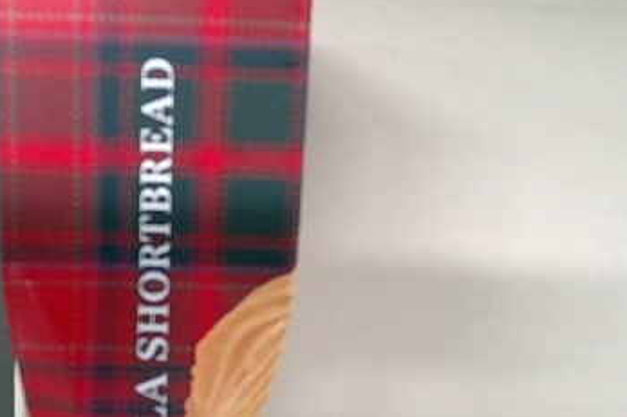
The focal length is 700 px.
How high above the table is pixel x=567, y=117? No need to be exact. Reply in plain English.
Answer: Relative to the table, the height of pixel x=567, y=117 is 0 cm.
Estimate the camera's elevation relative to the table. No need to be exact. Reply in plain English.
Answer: The camera is 22 cm above the table.
